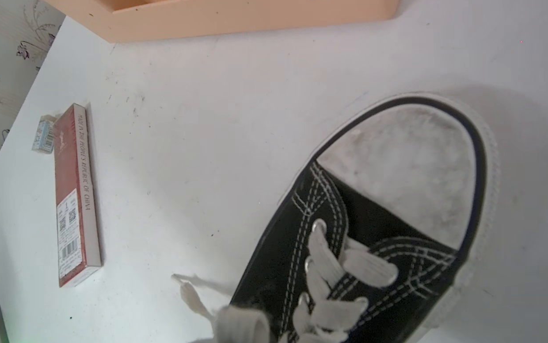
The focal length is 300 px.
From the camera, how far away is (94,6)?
0.266m

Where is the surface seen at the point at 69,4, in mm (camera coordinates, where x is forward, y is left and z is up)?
(272, 201, 152)

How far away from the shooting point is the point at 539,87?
14.8 cm

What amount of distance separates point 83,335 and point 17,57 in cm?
46.1

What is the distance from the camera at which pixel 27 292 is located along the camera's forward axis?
1.022ft

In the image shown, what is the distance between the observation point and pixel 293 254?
6.05 inches

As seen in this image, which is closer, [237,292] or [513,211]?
[513,211]

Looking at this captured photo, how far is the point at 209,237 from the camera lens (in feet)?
0.695

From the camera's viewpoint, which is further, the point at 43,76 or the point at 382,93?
the point at 43,76

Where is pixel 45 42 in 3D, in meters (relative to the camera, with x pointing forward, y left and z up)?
(0.480, 0.399, 0.210)

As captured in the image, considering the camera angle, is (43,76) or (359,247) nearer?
(359,247)

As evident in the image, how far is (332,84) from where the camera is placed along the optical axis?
0.195m

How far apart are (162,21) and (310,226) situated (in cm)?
21.7

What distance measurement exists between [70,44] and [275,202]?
1.367 feet

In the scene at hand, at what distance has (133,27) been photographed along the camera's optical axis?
11.17 inches

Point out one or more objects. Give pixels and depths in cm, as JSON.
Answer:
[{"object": "peach organizer", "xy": [253, 9], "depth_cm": 20.8}]

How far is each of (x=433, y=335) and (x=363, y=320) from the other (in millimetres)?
44

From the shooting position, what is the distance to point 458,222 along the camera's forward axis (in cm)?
12.0
